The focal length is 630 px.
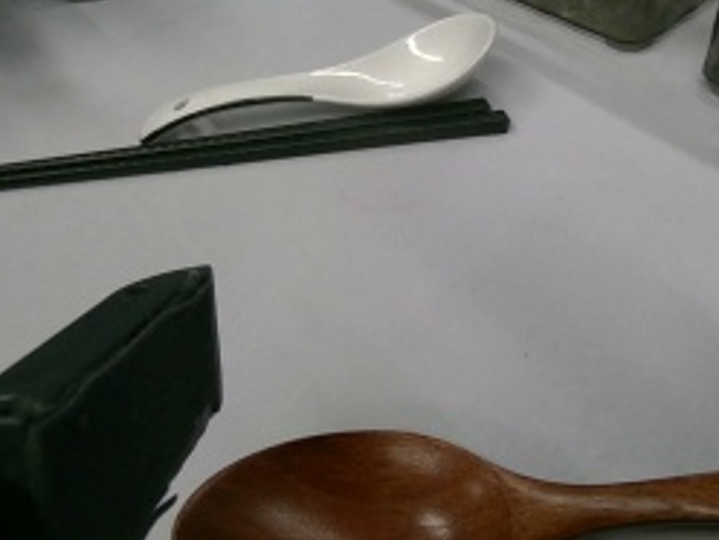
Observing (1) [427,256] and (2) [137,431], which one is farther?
(1) [427,256]

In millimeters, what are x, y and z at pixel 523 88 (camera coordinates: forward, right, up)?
(221, 60, 66)

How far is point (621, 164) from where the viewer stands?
7.44 inches

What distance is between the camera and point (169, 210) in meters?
0.218

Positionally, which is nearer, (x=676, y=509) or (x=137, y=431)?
(x=137, y=431)

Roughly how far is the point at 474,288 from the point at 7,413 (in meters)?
0.128

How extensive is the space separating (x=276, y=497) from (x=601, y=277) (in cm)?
9.8

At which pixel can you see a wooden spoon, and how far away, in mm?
[346,515], 131 mm

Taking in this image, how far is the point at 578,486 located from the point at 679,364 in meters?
0.044

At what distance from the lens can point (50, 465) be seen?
0.060 m

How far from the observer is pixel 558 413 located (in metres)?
0.144

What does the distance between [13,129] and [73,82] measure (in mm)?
32

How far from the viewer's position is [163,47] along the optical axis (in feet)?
0.945

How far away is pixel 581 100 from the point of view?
8.30 inches

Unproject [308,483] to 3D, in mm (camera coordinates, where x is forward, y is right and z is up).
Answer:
(136, -10, -44)

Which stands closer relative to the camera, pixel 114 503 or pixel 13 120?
pixel 114 503

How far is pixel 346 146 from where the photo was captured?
0.218 m

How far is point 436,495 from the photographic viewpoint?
12.9 centimetres
